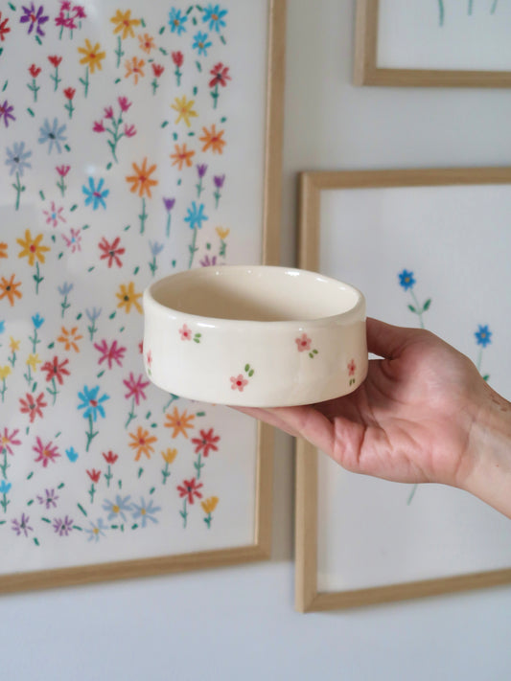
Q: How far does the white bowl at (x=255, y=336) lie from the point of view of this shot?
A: approximately 66.2 cm
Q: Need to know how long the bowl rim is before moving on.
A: approximately 13.0 cm
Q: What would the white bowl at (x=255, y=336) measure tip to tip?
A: approximately 12.8 cm
